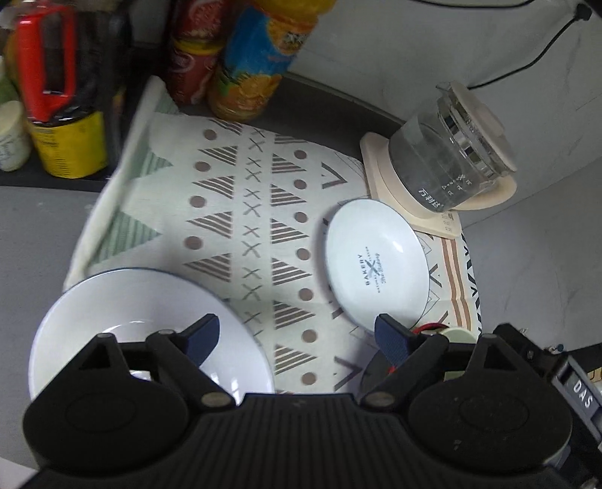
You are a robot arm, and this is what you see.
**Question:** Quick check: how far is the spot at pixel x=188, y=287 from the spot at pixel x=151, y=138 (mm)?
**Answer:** around 169 millimetres

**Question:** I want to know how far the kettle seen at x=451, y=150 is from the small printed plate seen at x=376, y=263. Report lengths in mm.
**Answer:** around 174 millimetres

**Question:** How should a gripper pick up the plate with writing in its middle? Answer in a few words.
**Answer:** Gently, by the rim

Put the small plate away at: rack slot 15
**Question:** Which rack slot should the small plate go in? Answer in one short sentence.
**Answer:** It should go in rack slot 15.

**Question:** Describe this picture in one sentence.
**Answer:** A black gripper reaches over a patterned cloth with white plates on and near it, a jug on a pale base to the right, and drinks and other containers along the back.

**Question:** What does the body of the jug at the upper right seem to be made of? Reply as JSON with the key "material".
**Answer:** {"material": "glass"}

